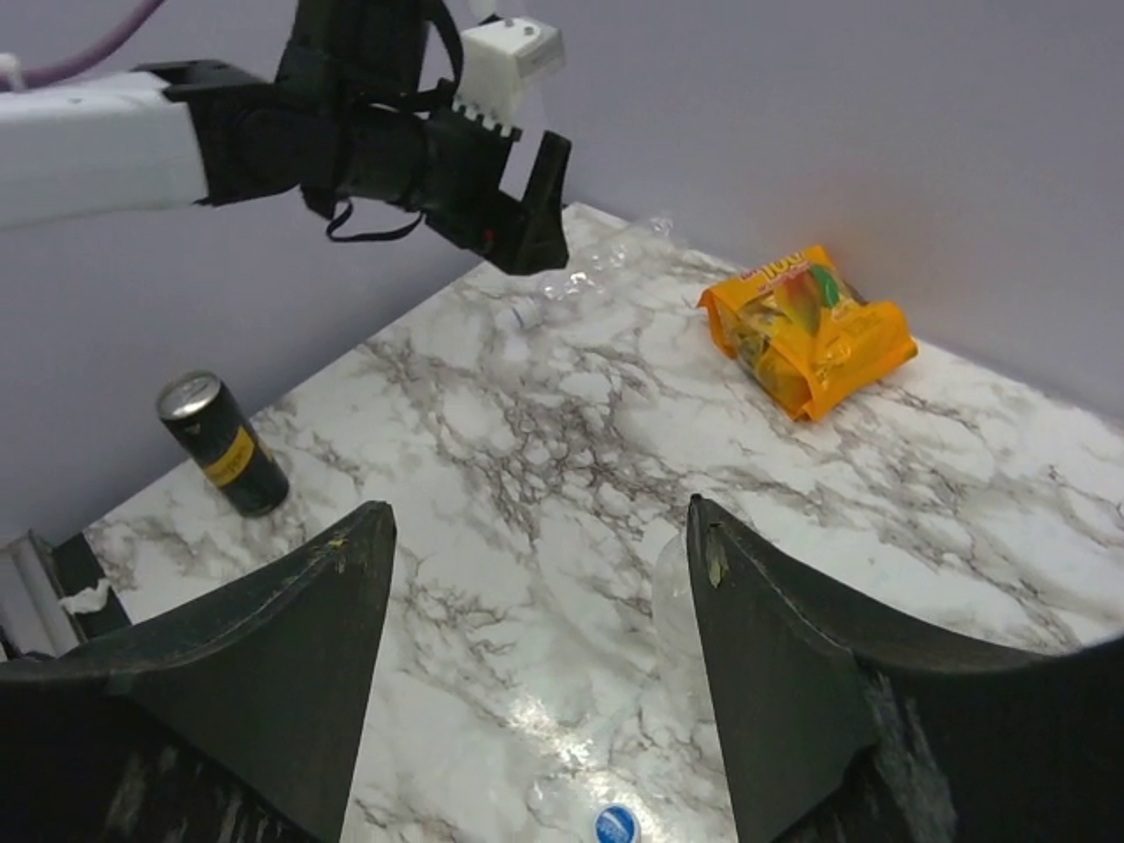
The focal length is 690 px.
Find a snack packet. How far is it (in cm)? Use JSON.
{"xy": [785, 317], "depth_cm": 63.9}
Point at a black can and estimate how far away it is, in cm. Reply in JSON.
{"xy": [197, 408], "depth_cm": 54.8}
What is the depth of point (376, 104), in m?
0.41
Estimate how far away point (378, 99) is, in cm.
40.1
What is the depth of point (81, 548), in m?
0.67
